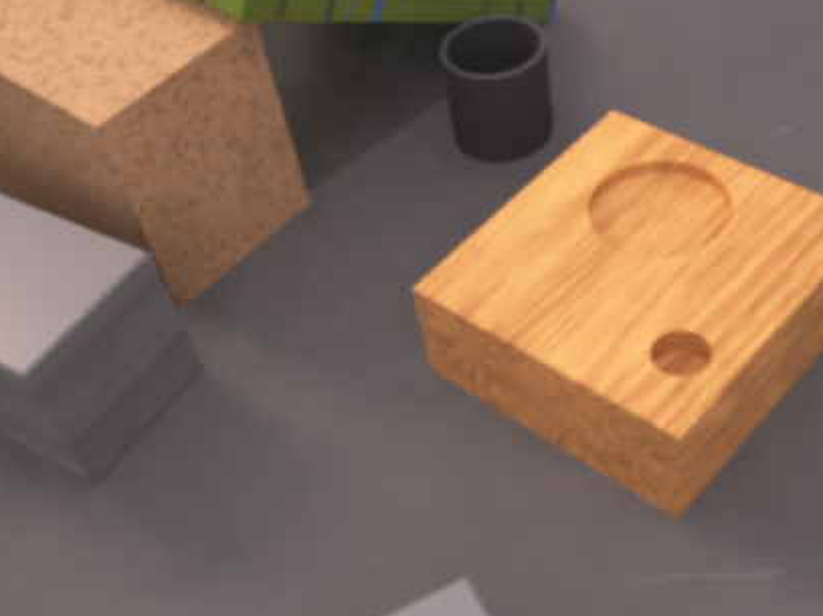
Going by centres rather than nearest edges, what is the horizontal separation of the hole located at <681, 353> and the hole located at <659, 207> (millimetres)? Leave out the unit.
47
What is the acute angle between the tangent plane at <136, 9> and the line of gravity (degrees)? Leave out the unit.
90
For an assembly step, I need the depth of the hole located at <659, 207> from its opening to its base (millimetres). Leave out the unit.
4
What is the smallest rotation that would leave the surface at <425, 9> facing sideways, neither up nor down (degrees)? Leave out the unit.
1
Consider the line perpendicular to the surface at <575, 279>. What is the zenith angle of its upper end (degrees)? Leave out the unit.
0
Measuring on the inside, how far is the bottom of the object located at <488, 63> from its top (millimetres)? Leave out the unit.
25
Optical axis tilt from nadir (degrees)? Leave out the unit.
44
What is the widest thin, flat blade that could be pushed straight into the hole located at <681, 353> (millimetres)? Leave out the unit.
13
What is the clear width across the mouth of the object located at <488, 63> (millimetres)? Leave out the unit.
27
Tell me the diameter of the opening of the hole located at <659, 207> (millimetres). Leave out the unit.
35
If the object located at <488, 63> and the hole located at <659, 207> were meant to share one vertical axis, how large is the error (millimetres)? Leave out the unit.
84
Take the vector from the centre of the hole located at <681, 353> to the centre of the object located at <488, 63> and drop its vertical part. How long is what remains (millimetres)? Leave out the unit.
128
